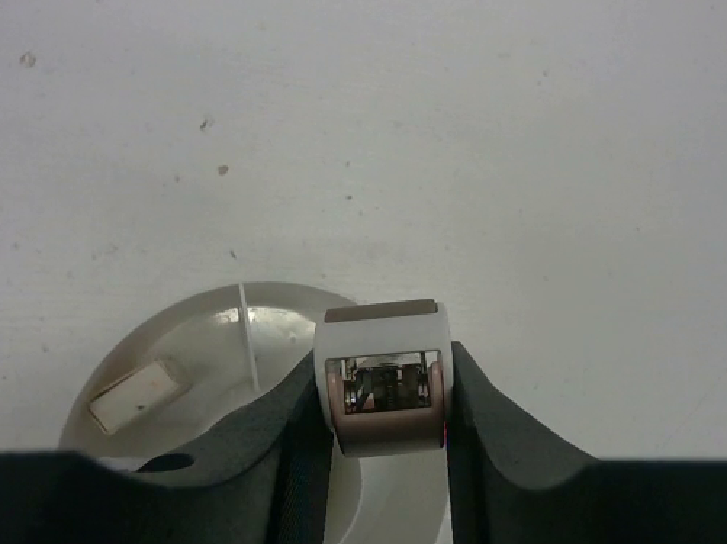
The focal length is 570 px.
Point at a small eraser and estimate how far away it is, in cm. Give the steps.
Position in the image: (150, 388)
Edge pixels: (126, 374), (147, 412)
Span in the image = √((147 - 126)² + (412 - 374)²) = 43 px
True span ≈ 1.7 cm
Depth = focal length · true span / span in the image = 570 · 1.7 / 43 = 22.5 cm
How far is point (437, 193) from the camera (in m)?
0.35
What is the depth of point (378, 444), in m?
0.13
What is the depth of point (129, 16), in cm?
30.6
